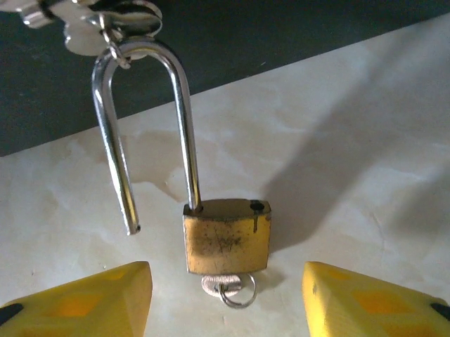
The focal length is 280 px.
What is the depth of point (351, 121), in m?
0.103
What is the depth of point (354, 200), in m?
0.102
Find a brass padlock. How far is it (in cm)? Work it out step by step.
Position in the image: (227, 234)
Opposite edges: (184, 238), (269, 235)
Size in pixels = sqrt((269 - 184)**2 + (238 - 235)**2) = 85 px
Real size ~ 2.9 cm
Depth = focal length * real size / size in pixels = 280 * 2.9 / 85 = 9.6 cm
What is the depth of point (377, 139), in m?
0.101
